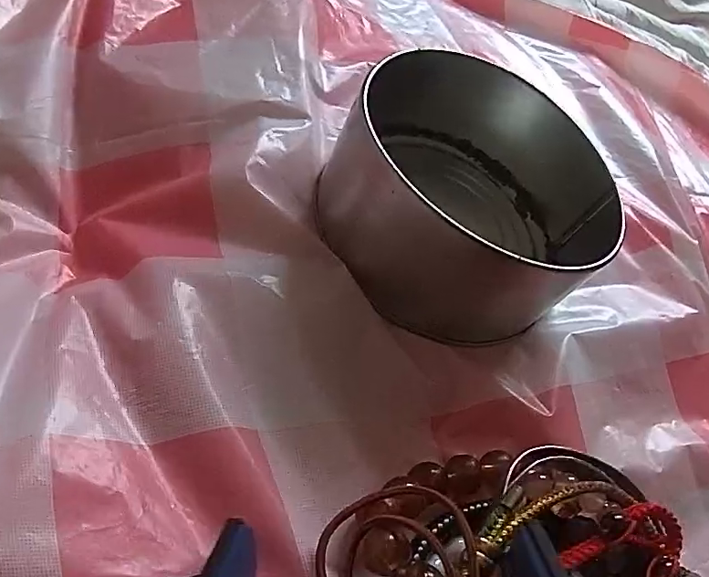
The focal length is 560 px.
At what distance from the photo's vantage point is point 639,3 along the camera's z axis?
61.2 centimetres

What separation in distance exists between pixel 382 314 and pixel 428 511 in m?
0.068

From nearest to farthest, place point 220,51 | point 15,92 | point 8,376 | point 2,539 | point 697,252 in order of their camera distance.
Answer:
point 2,539, point 8,376, point 15,92, point 220,51, point 697,252

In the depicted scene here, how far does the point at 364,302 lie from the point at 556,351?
2.90 inches

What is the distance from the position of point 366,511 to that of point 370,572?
0.050ft

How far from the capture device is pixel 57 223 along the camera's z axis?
0.526 ft

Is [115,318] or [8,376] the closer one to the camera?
[8,376]

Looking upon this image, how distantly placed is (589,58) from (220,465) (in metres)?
0.389

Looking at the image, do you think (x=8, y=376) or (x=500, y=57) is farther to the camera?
(x=500, y=57)

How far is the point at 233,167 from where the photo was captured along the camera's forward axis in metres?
0.185

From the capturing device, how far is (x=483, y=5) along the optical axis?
14.15 inches

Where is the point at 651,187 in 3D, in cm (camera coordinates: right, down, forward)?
(16.4, -6.3, 28.3)

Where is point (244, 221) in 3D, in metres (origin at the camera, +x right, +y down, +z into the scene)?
(-0.035, -0.022, 0.176)

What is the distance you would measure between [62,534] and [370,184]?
12.0cm

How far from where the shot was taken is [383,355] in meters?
0.168

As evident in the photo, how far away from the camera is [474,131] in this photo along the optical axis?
223 mm

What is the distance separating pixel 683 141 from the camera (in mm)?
376

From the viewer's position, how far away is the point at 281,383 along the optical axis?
0.488 feet

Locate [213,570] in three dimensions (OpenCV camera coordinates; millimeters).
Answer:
(-26, 50, 90)

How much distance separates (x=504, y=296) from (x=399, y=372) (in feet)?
0.127

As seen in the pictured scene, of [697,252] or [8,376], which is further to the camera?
[697,252]

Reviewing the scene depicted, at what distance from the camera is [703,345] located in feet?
0.704

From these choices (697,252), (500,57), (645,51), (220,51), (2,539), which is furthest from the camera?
(645,51)
